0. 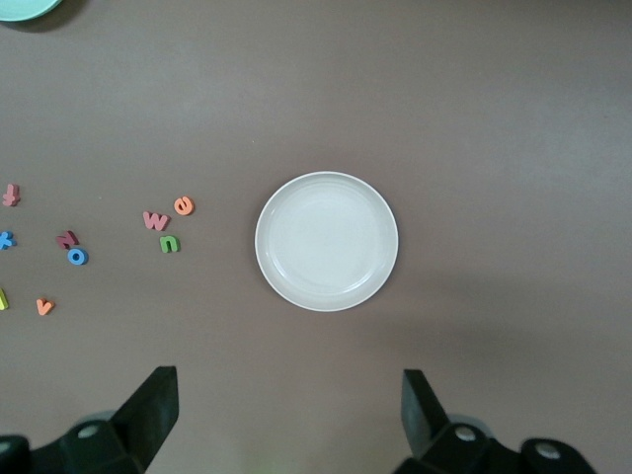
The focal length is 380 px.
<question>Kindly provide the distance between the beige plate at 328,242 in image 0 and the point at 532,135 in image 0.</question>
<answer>around 31.6 centimetres</answer>
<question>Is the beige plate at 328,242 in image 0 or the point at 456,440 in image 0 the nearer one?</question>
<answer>the point at 456,440 in image 0</answer>
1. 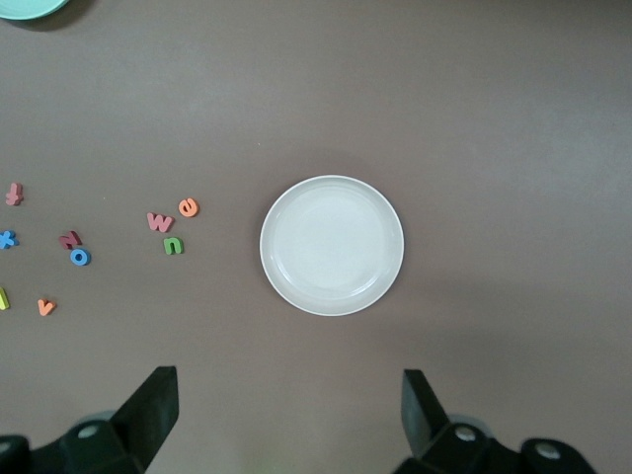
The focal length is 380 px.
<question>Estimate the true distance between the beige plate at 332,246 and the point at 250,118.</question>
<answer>around 21.0 centimetres</answer>
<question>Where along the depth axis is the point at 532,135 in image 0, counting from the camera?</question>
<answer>around 51.8 centimetres</answer>
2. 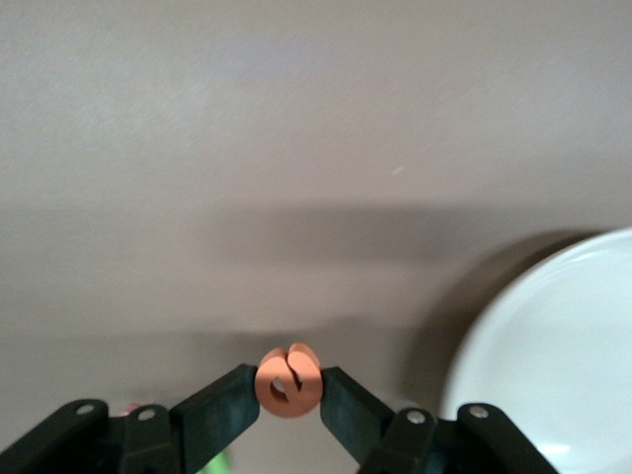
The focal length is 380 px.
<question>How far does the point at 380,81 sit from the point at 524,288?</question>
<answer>around 12.5 centimetres</answer>
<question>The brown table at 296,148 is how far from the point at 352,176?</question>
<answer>around 3.1 centimetres</answer>
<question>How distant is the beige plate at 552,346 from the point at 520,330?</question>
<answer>around 2.3 centimetres</answer>
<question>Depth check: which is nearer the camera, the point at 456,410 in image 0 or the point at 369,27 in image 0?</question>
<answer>the point at 369,27 in image 0</answer>
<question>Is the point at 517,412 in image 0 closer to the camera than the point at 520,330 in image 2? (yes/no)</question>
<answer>no</answer>
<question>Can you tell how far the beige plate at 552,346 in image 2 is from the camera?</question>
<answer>around 21.0 centimetres</answer>
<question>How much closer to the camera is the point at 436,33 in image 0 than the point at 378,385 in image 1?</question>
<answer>8.8 centimetres</answer>
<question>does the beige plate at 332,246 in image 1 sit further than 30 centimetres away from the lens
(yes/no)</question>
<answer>yes</answer>
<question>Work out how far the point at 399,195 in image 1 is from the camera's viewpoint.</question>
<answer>around 53.5 centimetres</answer>
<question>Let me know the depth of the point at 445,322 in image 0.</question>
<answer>around 56.9 centimetres</answer>
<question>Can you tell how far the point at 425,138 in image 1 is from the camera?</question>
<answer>around 52.0 centimetres</answer>
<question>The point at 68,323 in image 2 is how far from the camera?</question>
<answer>around 19.7 centimetres</answer>
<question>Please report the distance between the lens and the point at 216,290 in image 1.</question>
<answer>around 57.0 centimetres</answer>
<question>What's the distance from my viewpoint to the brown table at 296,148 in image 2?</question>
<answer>around 18.9 centimetres</answer>
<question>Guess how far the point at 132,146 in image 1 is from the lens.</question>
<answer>around 53.7 centimetres</answer>
